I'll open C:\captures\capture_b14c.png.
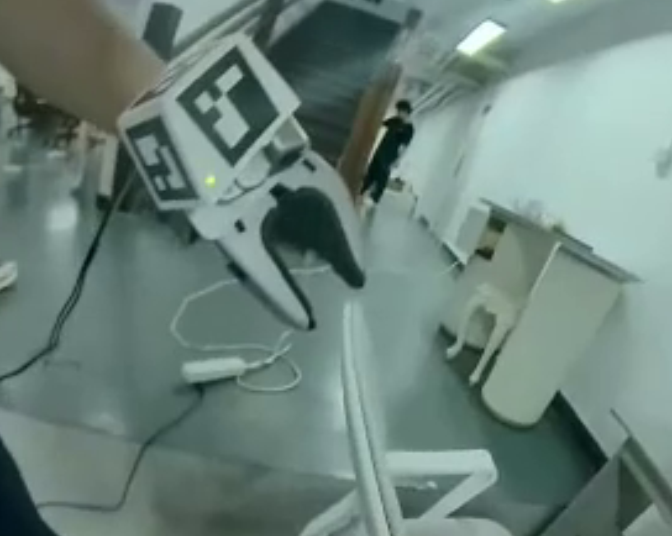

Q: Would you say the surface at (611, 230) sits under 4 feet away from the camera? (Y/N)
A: N
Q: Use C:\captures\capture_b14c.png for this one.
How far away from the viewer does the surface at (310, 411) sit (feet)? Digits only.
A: 3.7
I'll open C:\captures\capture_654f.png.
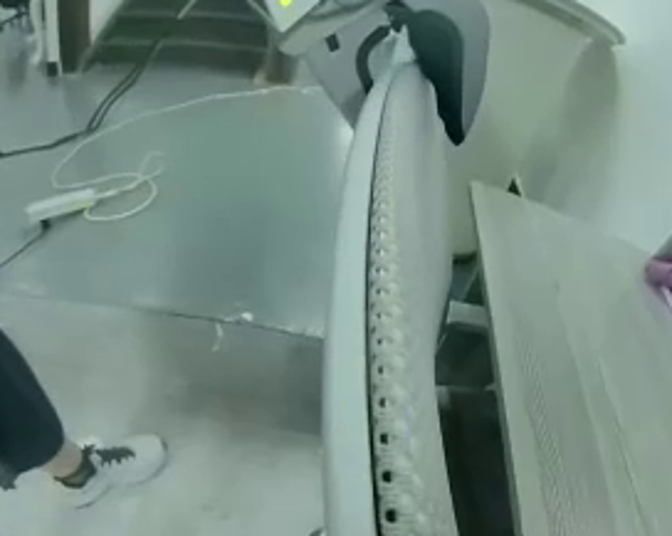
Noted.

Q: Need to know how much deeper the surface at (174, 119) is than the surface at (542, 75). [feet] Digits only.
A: 2.8
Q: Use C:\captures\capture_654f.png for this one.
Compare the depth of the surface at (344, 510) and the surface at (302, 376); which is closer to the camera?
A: surface at (344, 510)
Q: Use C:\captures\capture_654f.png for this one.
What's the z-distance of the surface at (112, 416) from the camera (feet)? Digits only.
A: 3.1
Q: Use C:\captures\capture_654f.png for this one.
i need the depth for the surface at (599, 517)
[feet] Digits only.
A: 0.6
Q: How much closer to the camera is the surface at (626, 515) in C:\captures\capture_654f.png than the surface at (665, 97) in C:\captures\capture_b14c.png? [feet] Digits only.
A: 4.4
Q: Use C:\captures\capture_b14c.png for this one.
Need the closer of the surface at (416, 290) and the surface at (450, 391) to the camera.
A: surface at (450, 391)
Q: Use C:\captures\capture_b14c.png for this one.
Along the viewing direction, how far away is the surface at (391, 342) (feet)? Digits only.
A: 5.9
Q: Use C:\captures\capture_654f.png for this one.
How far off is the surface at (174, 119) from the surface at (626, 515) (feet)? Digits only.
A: 6.4
